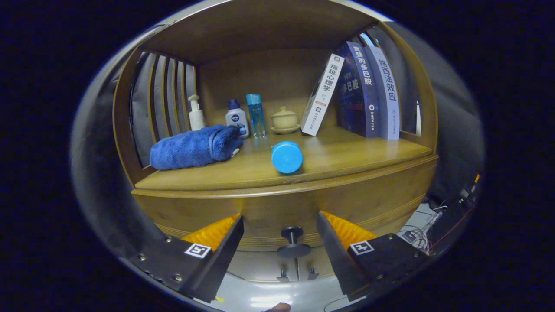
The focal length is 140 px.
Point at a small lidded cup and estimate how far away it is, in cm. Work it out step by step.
Pixel: (284, 119)
Edges: (271, 120), (297, 120)
Span in the image = 297 - 271 = 26 px
Real span ≈ 6.9 cm
Distance = focal length * real span / span in the image = 140 * 6.9 / 26 = 37.2 cm
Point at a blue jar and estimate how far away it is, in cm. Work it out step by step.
Pixel: (286, 157)
Edges: (271, 158), (302, 158)
Span in the image = 302 - 271 = 31 px
Real span ≈ 3.0 cm
Distance = focal length * real span / span in the image = 140 * 3.0 / 31 = 13.5 cm
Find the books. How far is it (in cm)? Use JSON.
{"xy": [366, 86], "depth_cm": 20.4}
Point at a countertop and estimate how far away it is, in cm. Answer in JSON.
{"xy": [347, 154], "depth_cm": 17.6}
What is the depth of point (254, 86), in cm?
40.2
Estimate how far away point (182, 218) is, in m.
0.141
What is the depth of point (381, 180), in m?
0.127
